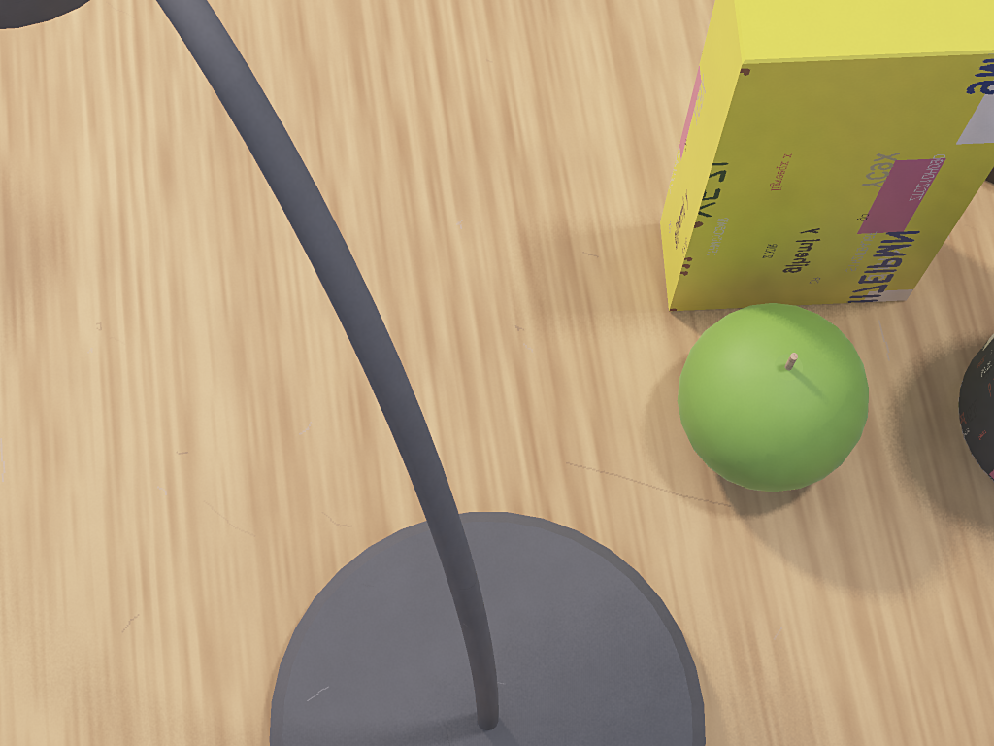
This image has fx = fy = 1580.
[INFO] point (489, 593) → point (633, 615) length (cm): 5
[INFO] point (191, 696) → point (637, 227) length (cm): 24
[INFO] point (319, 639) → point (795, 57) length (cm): 25
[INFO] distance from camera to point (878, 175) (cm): 50
